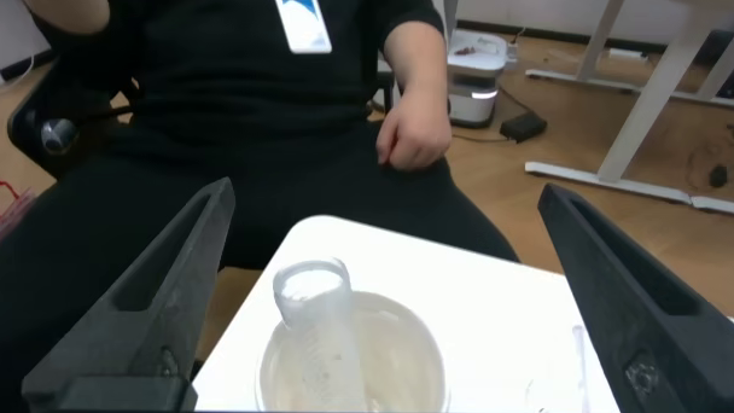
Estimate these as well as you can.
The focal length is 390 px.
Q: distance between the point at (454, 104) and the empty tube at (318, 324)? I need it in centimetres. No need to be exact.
172 cm
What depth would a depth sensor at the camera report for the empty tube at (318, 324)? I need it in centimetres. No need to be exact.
16 cm
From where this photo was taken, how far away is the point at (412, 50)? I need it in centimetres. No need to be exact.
61 cm
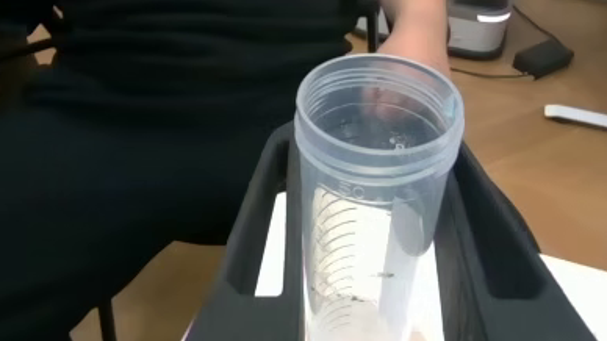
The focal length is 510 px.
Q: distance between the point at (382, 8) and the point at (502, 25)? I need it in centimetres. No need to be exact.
124 cm
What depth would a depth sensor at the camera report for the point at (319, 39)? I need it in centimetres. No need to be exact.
65 cm
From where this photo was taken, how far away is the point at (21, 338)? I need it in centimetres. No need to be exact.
50 cm
